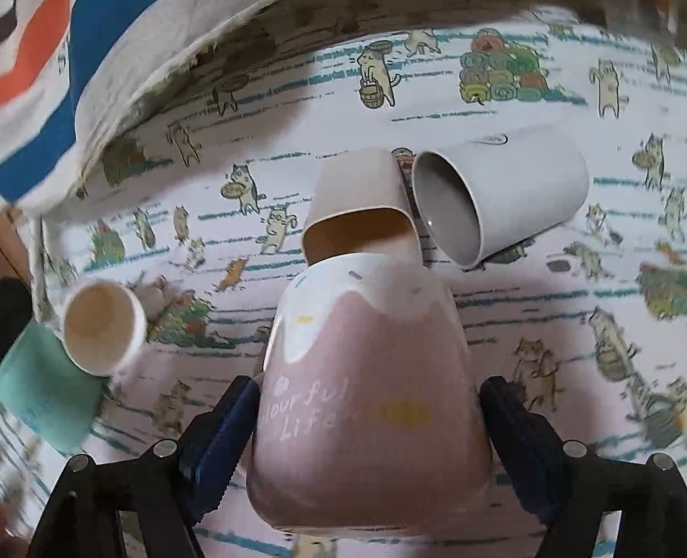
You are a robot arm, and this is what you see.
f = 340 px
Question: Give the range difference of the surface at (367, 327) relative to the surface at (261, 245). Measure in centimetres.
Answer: about -21.6 cm

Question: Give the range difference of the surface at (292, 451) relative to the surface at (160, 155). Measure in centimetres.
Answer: about -22.5 cm

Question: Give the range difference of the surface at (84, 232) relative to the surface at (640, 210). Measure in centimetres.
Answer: about 17.0 cm

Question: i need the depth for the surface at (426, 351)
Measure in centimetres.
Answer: about 9.5 cm

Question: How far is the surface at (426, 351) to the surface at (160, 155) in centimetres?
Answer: about 34.1 cm

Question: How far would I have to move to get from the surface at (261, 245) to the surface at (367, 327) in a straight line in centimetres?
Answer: about 23.7 cm

